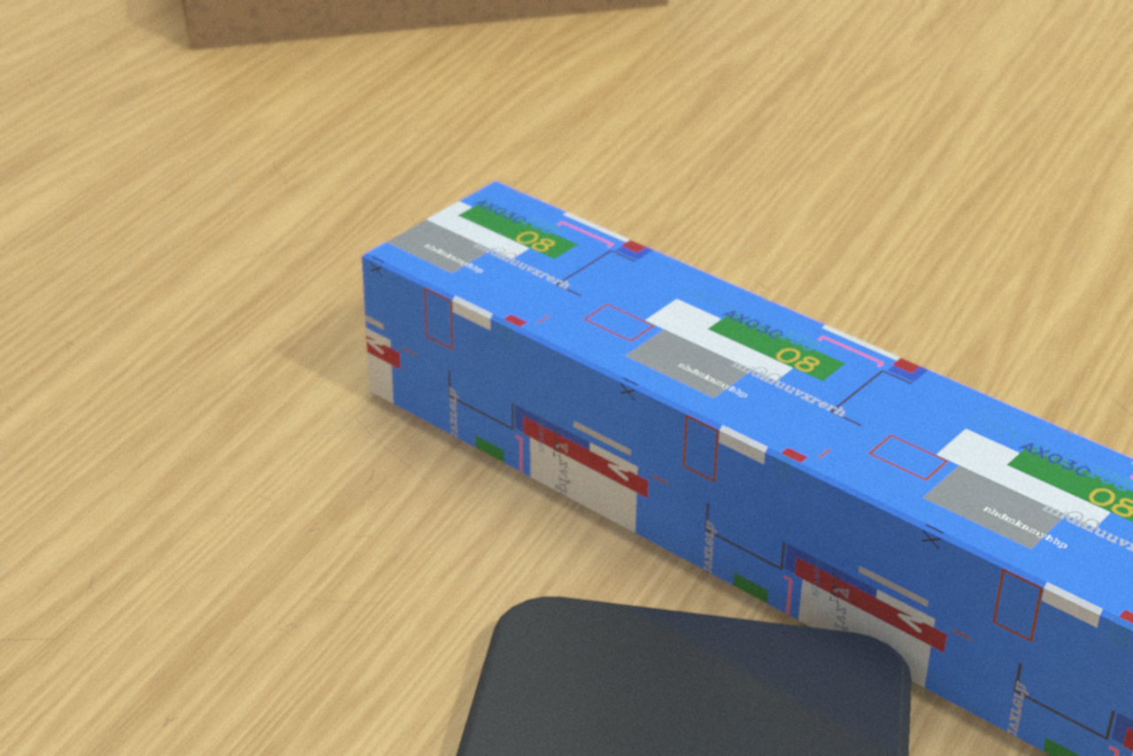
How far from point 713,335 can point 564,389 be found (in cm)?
3.1

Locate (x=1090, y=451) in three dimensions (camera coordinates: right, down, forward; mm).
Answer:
(95, 13, 358)

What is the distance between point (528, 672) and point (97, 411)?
0.427ft

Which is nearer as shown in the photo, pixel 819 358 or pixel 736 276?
pixel 819 358

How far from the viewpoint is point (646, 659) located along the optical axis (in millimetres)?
353

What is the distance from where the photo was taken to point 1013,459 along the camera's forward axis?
35.6 centimetres

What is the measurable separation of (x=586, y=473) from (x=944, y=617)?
8.2cm

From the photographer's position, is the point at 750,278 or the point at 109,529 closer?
the point at 109,529

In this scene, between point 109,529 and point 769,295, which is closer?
point 109,529

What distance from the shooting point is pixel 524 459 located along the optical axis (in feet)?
1.33

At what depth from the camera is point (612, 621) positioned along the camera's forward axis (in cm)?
36.1

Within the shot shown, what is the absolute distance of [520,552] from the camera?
389mm

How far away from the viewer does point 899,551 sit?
34.7cm

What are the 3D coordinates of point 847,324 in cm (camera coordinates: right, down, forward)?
(6.5, -1.2, 45.7)

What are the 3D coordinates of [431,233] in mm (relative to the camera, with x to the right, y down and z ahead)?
(-29, -31, 419)

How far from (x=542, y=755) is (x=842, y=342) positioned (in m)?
0.11

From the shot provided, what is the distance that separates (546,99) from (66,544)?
0.21 metres

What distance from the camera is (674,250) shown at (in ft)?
1.59

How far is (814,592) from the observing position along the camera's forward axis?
366 mm

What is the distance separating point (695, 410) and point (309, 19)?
0.26 m

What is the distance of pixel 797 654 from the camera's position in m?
0.35
